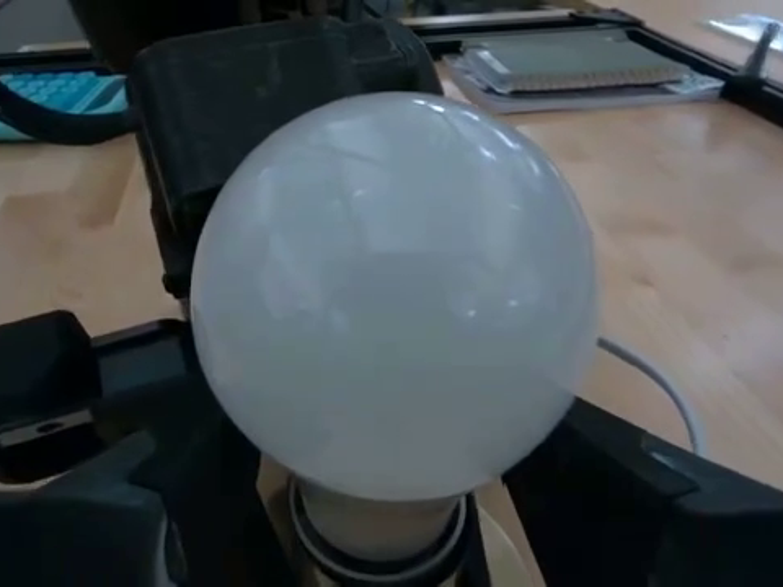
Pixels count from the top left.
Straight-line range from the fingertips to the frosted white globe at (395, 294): 51 millimeters.
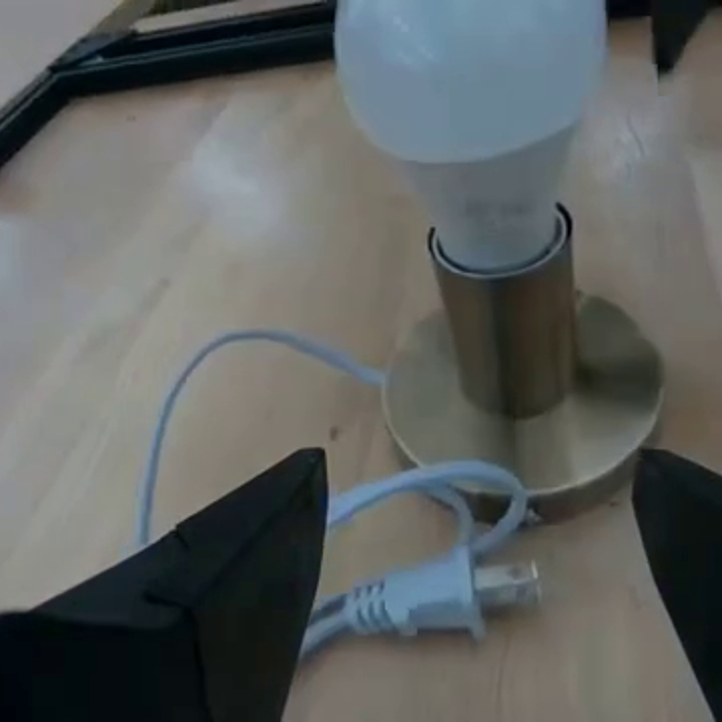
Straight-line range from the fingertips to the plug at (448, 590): 80 millimeters.
